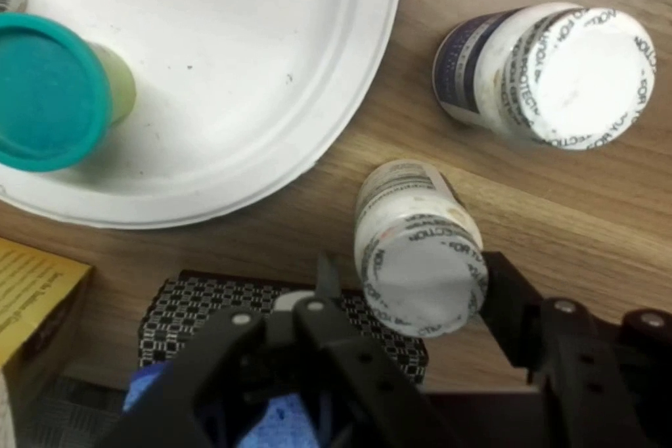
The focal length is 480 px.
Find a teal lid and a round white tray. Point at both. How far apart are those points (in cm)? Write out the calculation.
Teal lid: at (23, 77), depth ≈ 16.2 cm
Round white tray: at (251, 51), depth ≈ 20.8 cm
Offset across the image ≈ 7.4 cm
Depth offset = 20.8 - 16.2 = 4.6 cm
Distance = √(offset across the image² + depth offset²) = √(7.4² + 4.6²) = 8.7 cm
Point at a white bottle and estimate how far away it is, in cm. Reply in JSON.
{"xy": [544, 74], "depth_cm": 13.6}
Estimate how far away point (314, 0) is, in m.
0.200
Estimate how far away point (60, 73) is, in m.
0.161
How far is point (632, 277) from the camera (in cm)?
25.5
